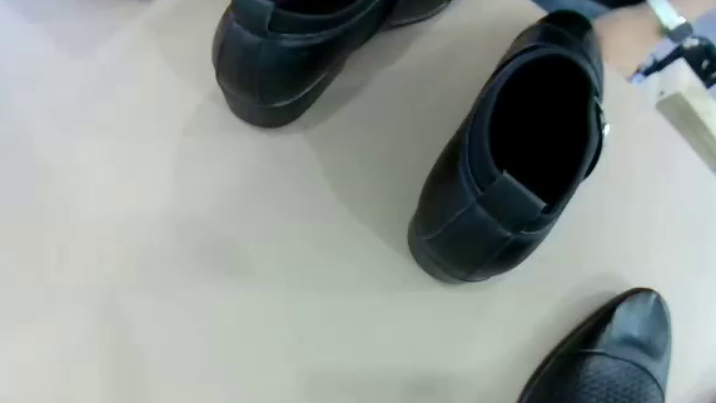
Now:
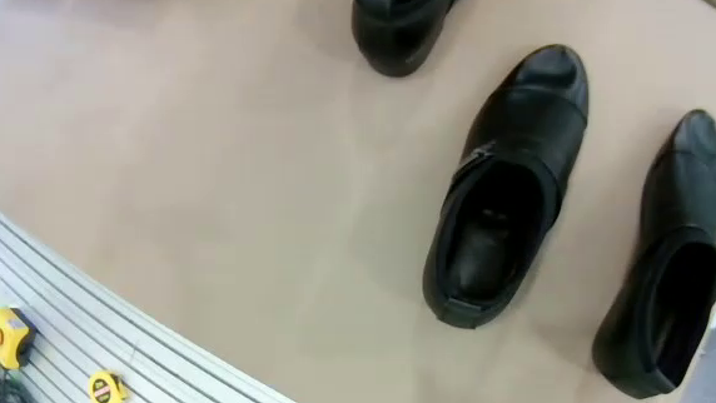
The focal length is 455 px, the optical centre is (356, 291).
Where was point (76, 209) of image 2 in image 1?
out of view
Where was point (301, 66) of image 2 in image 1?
[163, 119]
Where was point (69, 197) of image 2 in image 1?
out of view
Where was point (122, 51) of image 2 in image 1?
out of view
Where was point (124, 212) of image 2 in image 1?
out of view
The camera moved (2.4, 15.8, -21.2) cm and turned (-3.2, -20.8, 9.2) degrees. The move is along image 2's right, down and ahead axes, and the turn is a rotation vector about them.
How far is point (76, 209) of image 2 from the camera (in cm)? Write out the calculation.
In image 1: out of view, so can't triangulate
Estimated depth: about 57.2 cm
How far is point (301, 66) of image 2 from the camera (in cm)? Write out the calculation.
In image 1: (163, 119)
Lens distortion: too large to triangulate
Estimated depth: about 50.7 cm
